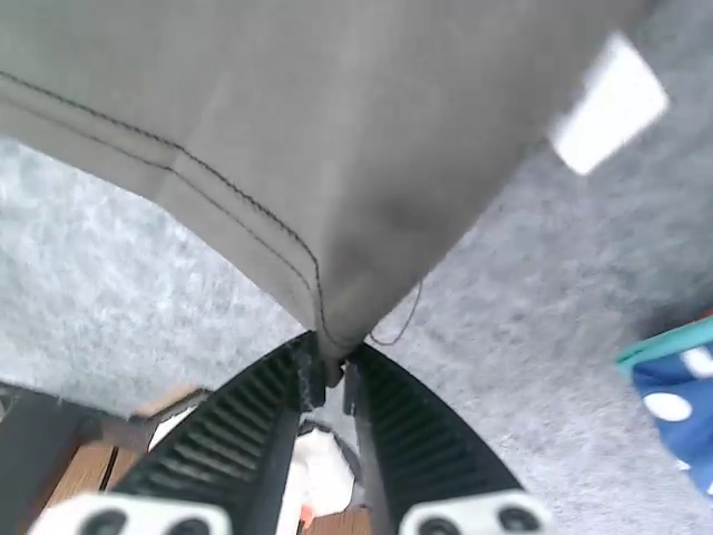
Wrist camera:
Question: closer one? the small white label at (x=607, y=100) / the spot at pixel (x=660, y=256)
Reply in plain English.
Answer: Looking at the small white label at (x=607, y=100) and the spot at pixel (x=660, y=256), the camera sits closer to the small white label at (x=607, y=100).

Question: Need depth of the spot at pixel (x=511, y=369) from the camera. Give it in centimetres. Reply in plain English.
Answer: Along the camera's viewing axis, the spot at pixel (x=511, y=369) is 20.0 centimetres out.

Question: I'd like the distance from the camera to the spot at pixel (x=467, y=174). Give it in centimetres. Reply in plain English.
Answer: The camera sees the spot at pixel (x=467, y=174) at a depth of 13.7 centimetres.

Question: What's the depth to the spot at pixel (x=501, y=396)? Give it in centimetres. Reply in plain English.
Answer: The z-distance from the camera to the spot at pixel (x=501, y=396) is 21.3 centimetres.

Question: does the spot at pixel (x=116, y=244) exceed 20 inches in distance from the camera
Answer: nope

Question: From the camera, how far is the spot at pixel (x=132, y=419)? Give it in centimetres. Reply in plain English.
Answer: The spot at pixel (x=132, y=419) is at a depth of 27.9 centimetres.

